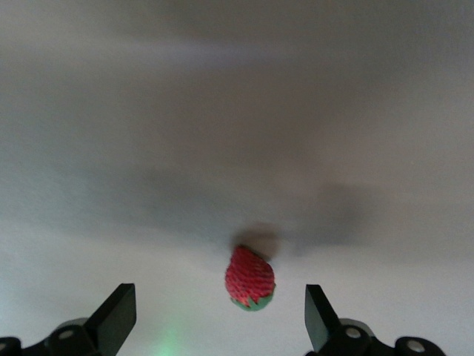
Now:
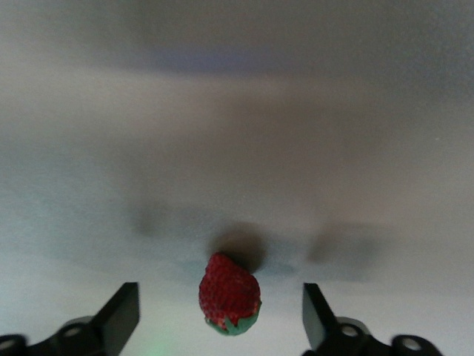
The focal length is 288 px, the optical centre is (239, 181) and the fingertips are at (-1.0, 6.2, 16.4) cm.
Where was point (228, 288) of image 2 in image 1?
[249, 274]
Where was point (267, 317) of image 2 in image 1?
[280, 295]
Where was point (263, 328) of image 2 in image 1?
[277, 304]
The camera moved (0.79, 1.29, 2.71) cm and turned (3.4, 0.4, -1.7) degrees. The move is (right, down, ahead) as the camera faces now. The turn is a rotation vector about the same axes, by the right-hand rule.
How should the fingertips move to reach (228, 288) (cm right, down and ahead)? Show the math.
In image 1: (249, 274)
Lens distortion: small
With the camera's turn undone = (249, 274) rotated by (-3.4, -0.4, 1.7) degrees = (244, 293)
Disparity in x = 244 - 228 = 16 px
Pixels from centre = 244 - 239 = 5 px
Depth = (focal length * move right - pixels from centre * move ahead) / disparity = (288 * 0.79 - 5 * 2.71) / 16 = (227.52 - 13.55) / 16 = 213.97 / 16 = 13.4 cm
Right of the camera = (x - centre x) * depth / focal length = (228 - 239) * 13.4 / 288 = -0.5 cm
Down from the camera = (y - centre y) * depth / focal length = (288 - 181) * 13.4 / 288 = 5.0 cm
From the fingertips = (right, down, depth) - fingertips = (-0.5, 5.0, 13.4) - (-1.0, 6.2, 16.4) = (0.5, -1.2, -3.0) cm
Between the fingers? maybe
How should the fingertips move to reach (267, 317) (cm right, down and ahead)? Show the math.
In image 1: (280, 295)
Lens distortion: small
With the camera's turn undone = (280, 295) rotated by (-3.4, -0.4, 1.7) degrees = (275, 316)
Disparity in x = 275 - 267 = 8 px, too small to triangulate
Depth ~ 17.9 cm
Right of the camera = (x - centre x) * depth / focal length = (267 - 239) * 17.9 / 288 = 1.7 cm
Down from the camera = (y - centre y) * depth / focal length = (317 - 181) * 17.9 / 288 = 8.5 cm
From the fingertips = (right, down, depth) - fingertips = (1.7, 8.5, 17.9) - (-1.0, 6.2, 16.4) = (2.7, 2.3, 1.5) cm
Between the fingers? no
